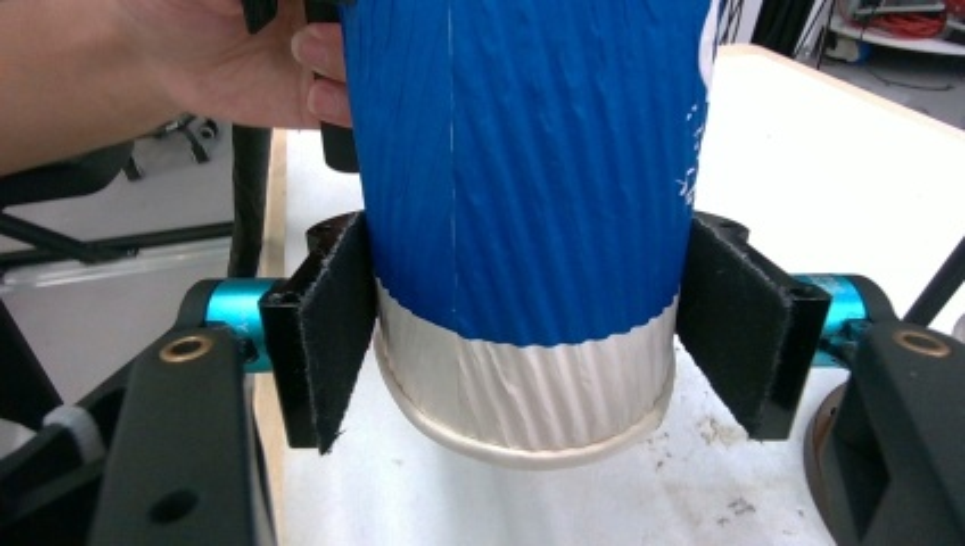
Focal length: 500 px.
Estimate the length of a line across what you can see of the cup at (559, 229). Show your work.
Real size ≈ 5.7 cm
Edges: (372, 229), (688, 229)
Size in pixels = 688 - 372 = 316 px
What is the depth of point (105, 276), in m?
1.353
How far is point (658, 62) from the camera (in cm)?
6.9
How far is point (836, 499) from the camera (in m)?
0.072
